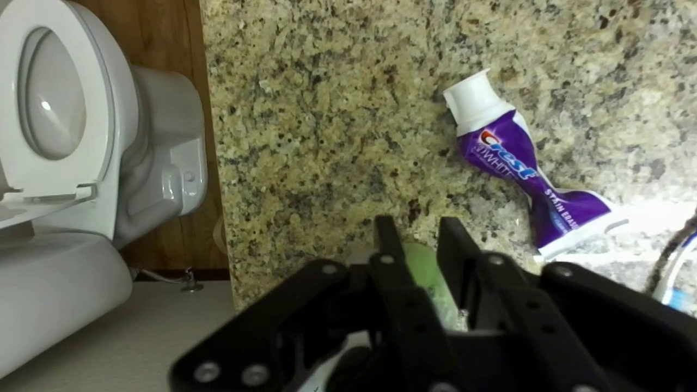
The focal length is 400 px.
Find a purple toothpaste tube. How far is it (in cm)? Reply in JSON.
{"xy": [507, 147], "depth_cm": 24.4}
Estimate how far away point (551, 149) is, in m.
0.259
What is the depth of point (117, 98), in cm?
87.0
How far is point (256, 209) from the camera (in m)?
0.322
